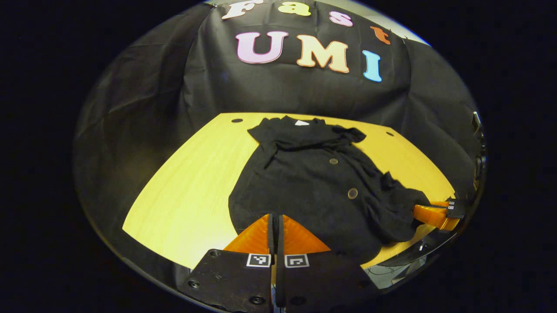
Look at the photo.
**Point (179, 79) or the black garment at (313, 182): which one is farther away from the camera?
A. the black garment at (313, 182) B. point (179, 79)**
B

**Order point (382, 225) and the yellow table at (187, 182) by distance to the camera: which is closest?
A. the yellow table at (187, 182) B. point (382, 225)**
B

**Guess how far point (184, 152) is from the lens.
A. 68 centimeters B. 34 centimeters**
B

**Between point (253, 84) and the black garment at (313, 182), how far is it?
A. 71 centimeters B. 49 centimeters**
A

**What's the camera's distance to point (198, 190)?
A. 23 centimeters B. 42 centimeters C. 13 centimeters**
A

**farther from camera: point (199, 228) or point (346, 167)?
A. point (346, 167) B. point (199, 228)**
A

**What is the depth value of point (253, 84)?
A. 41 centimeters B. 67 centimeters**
B

